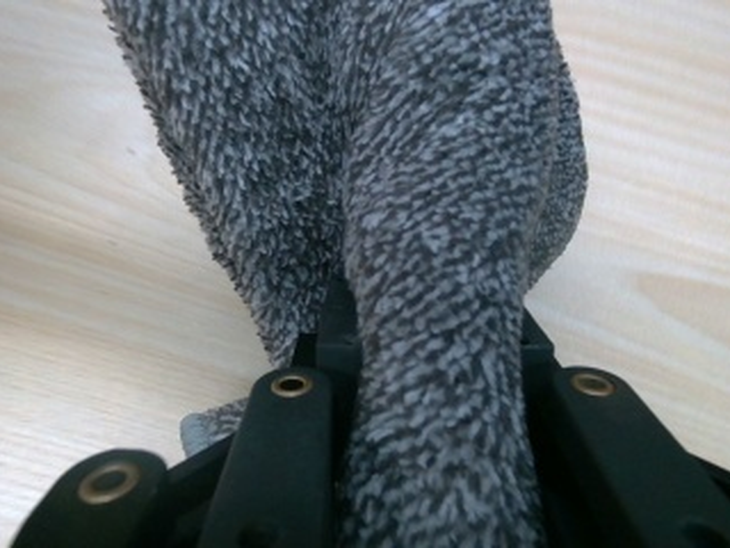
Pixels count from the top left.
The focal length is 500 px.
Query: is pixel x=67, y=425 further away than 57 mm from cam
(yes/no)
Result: yes
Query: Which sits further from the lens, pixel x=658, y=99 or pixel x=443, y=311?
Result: I'd go with pixel x=658, y=99.
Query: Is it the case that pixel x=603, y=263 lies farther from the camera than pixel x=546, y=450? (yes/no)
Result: yes
